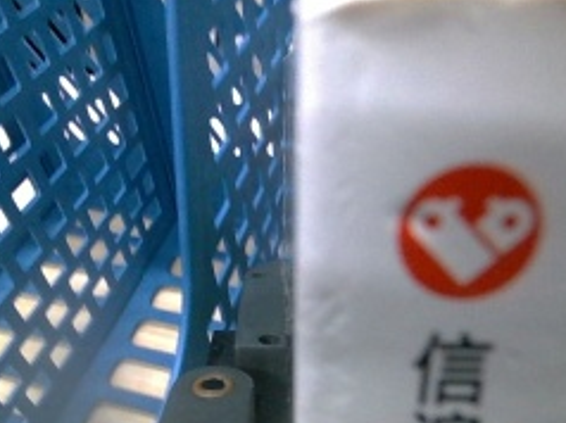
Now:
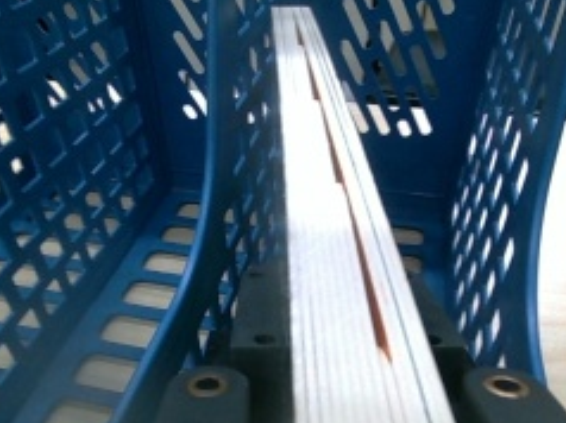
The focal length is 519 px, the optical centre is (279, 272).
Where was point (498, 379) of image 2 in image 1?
on the gripper
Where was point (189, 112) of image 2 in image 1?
hidden
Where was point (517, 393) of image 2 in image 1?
on the gripper
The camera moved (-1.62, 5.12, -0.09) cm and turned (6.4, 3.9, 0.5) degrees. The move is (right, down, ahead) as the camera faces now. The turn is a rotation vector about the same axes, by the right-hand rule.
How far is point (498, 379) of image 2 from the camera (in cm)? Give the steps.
Same point in image 1: it moves with the camera, so can't triangulate
Estimated depth ≈ 7.5 cm
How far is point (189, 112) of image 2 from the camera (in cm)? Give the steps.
Same point in image 1: hidden, so can't triangulate
Estimated depth ≈ 28.4 cm
